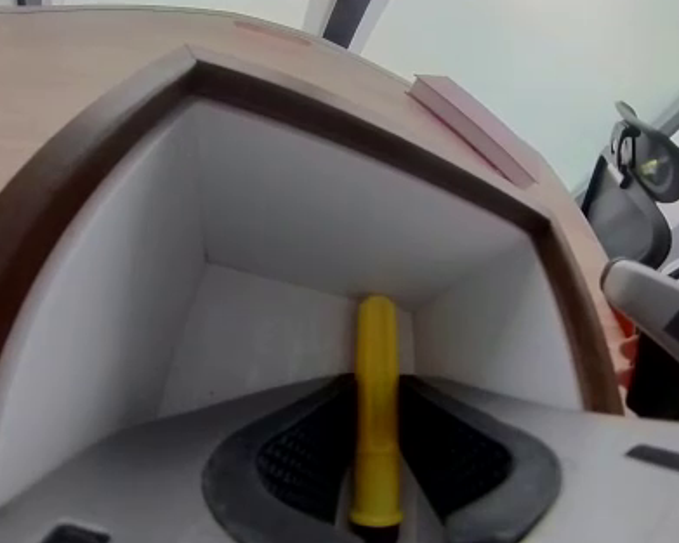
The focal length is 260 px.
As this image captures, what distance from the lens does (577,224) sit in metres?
0.38

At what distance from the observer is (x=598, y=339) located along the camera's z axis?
0.05 metres

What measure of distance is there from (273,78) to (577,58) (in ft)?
4.01

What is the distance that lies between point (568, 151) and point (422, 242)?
4.892 ft

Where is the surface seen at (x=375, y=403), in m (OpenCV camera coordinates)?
(0.014, 0.054, 0.101)

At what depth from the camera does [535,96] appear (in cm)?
70.3

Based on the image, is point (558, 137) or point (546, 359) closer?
point (546, 359)

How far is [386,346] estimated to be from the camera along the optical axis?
0.11m

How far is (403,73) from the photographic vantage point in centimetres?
68.4

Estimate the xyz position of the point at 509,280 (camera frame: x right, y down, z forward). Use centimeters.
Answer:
(6.1, 0.4, 8.3)

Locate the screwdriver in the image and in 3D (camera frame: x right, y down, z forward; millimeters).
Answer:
(375, 342), at (15, 30, 108)

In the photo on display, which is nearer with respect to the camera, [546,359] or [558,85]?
[546,359]

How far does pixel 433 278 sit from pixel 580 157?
1.58 meters

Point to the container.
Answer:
(82,203)

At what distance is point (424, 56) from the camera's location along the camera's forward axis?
0.63 m

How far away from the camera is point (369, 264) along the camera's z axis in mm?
102

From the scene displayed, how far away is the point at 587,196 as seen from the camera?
0.66m

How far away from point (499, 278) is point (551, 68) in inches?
44.08

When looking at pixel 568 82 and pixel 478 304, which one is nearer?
pixel 478 304
